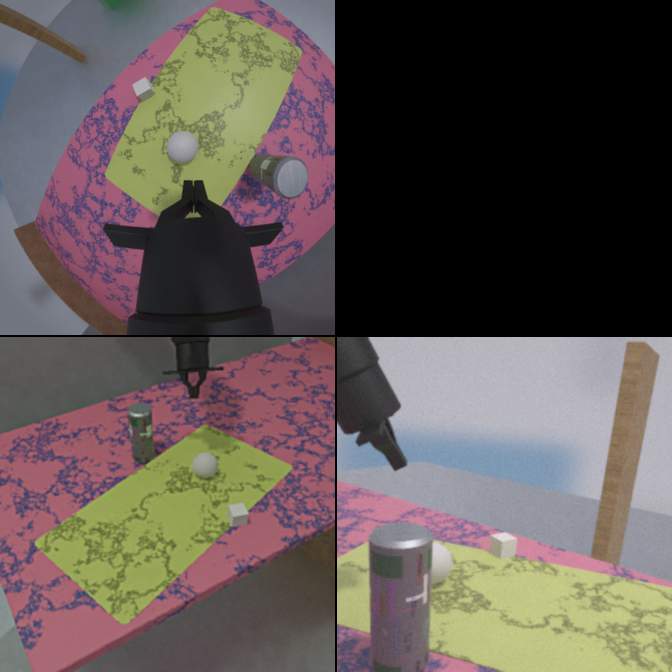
Query: Find the distance between the block at column 143, row 88 and the can at column 280, row 173. Use centimetres.
Result: 27.8 cm.
Query: Measure the ball at column 182, row 146 to pixel column 191, row 83, straight line. Use centimetres.
Result: 14.7 cm.
Query: I want to know how far pixel column 66, row 58 is from pixel column 88, row 248. Use centimetres.
Result: 251.0 cm.
Query: The can at column 280, row 173 or the block at column 143, row 88, which one's closer?
Result: The can.
Query: Now find how far pixel column 93, row 83 is from pixel column 143, row 44. Use centimetres.
Result: 68.2 cm.
Query: Between pixel column 66, row 58 and pixel column 178, row 42, what's closest to the camera?
Result: Pixel column 178, row 42.
Query: The ball at column 182, row 146 — depth? Use centimetres.
Result: 25.0 cm.
